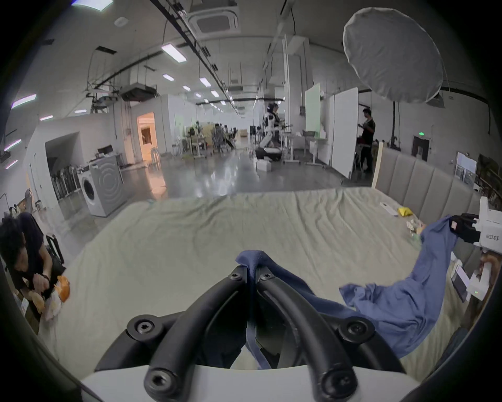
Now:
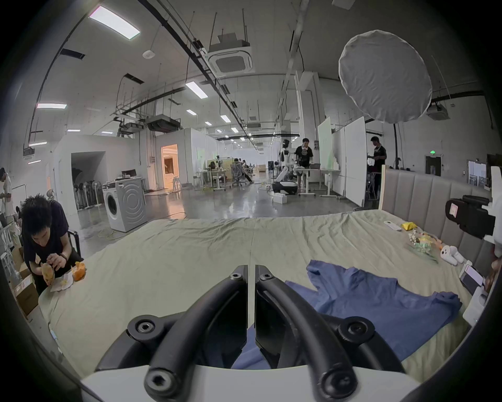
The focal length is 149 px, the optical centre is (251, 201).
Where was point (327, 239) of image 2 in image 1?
[326, 223]
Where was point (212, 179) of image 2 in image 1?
[192, 146]
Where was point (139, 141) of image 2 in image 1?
[113, 114]
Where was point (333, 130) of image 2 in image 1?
[322, 98]
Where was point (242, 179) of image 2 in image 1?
[223, 145]
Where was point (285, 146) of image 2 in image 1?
[269, 111]
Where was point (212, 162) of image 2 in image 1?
[192, 129]
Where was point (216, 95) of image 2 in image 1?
[195, 57]
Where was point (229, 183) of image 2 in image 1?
[210, 149]
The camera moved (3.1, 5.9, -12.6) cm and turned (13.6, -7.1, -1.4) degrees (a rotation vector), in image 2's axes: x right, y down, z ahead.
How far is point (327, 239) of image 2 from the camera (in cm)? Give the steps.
Same point in image 1: (326, 223)
Lens distortion: too large to triangulate
Estimated depth ≈ 66.4 cm
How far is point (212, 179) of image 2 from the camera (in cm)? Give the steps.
Same point in image 1: (192, 146)
Lens distortion: too large to triangulate
Estimated depth ≈ 633.2 cm
